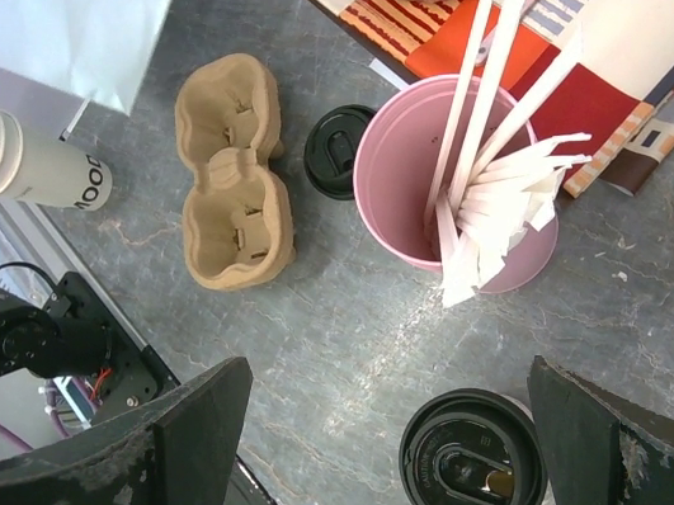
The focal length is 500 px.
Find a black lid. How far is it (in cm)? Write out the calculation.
Position in the image: (330, 149)
Endpoints: (323, 193), (346, 106)
Size in pixels = sqrt((346 - 323)^2 + (193 - 106)^2) = 90 px
Real size ≈ 8.1 cm
Distance from the camera = focal length * real size / size in pixels = 500 * 8.1 / 90 = 45.0 cm
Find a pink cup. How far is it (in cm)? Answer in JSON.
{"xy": [395, 159], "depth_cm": 32.2}
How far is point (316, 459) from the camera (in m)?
0.451
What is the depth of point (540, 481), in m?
0.273
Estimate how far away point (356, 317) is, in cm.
44.9
